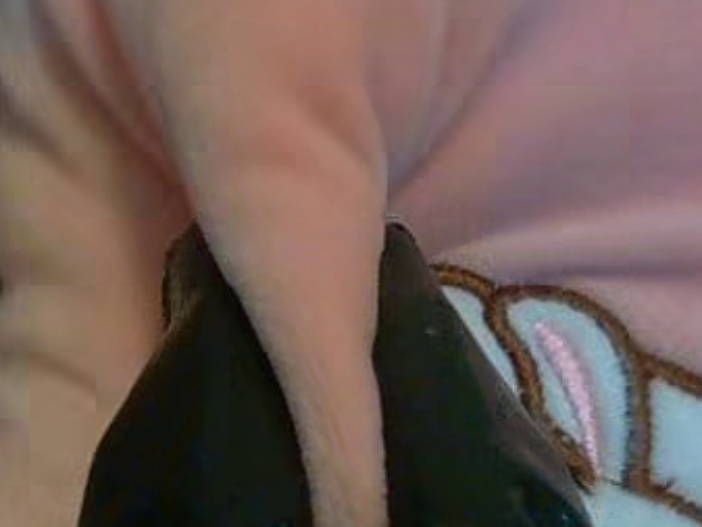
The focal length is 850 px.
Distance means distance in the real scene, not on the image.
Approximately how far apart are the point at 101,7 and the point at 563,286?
2.52 inches

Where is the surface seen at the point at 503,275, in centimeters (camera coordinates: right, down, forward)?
(1.8, 0.1, 10.6)

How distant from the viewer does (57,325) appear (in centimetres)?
10.3

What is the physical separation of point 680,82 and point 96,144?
0.069 metres

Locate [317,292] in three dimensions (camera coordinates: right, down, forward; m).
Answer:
(-0.003, 0.002, 0.067)

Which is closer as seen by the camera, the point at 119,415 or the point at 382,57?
the point at 119,415

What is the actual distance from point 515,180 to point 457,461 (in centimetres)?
4.9

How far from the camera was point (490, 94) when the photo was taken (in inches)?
3.93

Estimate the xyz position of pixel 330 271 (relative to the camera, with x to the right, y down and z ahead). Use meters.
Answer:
(-0.002, 0.001, 0.068)

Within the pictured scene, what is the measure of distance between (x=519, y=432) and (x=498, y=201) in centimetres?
4.3

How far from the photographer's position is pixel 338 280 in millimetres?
68

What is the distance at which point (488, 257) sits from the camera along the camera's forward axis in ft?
0.347

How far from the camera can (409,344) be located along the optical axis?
6.8cm

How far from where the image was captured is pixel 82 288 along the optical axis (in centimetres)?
10.2

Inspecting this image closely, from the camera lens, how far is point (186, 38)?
3.21 inches

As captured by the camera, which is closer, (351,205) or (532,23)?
(351,205)

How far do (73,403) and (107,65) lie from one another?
41 mm

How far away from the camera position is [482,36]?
0.097 metres

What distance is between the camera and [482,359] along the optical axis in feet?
0.234

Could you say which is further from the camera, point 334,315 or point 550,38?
point 550,38
